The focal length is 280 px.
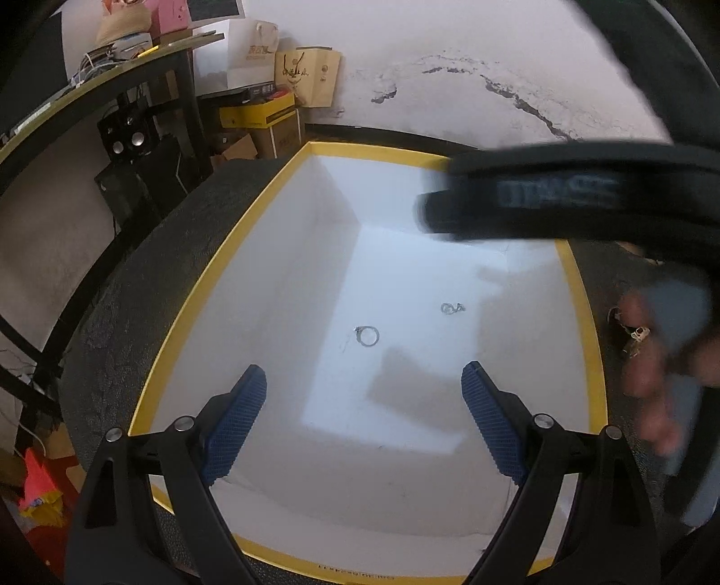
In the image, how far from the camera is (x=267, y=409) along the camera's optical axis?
0.19 m

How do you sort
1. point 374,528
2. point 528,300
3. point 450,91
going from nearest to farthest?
point 374,528 < point 528,300 < point 450,91

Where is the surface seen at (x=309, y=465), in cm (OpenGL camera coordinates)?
(-3.7, -12.6, -16.9)

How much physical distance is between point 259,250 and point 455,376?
0.611ft

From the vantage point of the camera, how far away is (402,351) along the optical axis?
0.743 ft

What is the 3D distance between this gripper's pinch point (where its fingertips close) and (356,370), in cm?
9.0

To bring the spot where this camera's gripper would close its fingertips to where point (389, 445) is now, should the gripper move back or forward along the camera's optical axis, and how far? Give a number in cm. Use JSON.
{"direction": "forward", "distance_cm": 4.9}

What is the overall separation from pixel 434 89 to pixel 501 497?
1542 mm

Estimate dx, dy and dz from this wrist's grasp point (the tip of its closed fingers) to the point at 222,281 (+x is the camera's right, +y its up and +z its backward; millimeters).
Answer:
(-86, 41, -27)

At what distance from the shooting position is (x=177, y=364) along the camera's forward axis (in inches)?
4.73

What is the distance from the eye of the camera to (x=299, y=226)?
26.2 cm

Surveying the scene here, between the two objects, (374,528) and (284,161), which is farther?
(284,161)

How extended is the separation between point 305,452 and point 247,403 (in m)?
0.11

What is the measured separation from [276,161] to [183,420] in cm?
46.4

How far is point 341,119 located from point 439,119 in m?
0.56

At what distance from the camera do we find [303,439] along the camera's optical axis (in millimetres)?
180

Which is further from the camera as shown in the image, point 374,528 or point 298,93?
point 298,93

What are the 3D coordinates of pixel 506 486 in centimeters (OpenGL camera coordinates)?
(11.4, -15.2, -15.2)

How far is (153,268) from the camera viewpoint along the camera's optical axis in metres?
0.28

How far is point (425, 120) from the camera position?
4.100 ft

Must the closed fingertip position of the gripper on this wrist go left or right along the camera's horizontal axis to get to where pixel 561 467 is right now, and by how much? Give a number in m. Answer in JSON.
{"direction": "right", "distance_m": 0.051}

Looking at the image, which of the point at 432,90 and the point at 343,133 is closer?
the point at 432,90

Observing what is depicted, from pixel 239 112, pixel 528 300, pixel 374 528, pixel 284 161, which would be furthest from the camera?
pixel 239 112

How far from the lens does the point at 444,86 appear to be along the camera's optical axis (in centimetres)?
106.6

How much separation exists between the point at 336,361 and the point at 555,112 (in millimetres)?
1599

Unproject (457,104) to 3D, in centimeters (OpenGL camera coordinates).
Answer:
(50.1, 96.3, -112.3)

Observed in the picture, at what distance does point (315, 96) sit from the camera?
1126 mm
